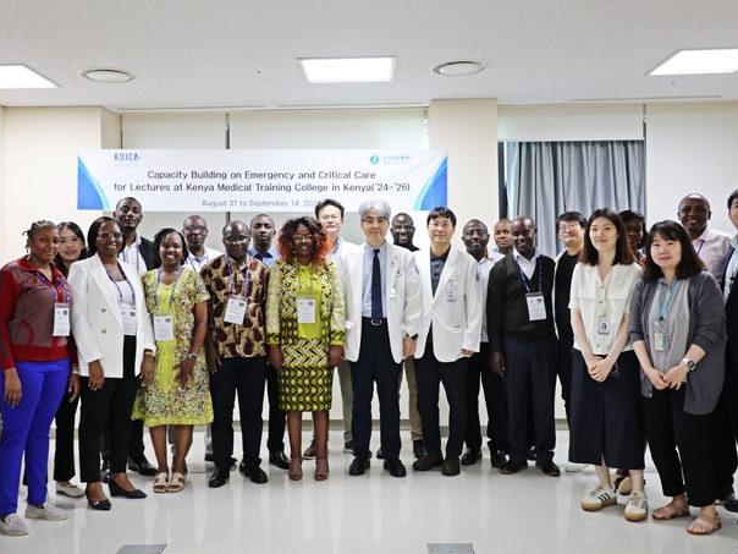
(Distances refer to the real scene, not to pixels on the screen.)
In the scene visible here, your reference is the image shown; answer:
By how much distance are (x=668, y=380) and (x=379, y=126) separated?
4.48 m

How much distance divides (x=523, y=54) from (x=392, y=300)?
233 cm

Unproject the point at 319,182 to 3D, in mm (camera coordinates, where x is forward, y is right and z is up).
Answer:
(6665, -488, 927)

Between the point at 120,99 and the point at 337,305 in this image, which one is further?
the point at 120,99

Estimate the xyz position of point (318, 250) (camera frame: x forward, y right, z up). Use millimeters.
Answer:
(4529, -340, 180)

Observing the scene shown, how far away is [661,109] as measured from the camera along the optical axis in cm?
709

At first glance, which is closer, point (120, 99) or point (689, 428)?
point (689, 428)

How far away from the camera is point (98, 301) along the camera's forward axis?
3.91 meters

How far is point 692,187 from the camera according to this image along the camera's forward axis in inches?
278

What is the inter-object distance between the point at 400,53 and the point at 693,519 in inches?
150

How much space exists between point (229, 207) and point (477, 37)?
2.98 meters

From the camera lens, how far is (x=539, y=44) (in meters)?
5.17

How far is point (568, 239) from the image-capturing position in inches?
183

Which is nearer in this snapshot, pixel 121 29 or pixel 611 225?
pixel 611 225

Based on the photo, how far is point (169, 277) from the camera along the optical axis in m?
4.34

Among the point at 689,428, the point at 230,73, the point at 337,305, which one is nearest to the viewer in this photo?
the point at 689,428

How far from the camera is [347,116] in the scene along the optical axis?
282 inches

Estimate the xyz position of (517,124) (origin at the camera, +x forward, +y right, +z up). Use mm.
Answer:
(7134, 1563, 1608)

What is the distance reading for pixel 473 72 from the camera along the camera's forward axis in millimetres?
5868

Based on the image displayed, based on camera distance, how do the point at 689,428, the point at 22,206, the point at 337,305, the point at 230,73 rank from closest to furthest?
the point at 689,428 < the point at 337,305 < the point at 230,73 < the point at 22,206

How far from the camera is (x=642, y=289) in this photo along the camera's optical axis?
369 centimetres

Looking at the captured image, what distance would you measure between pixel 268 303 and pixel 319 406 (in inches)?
30.1

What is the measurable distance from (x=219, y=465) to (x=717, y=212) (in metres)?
5.62
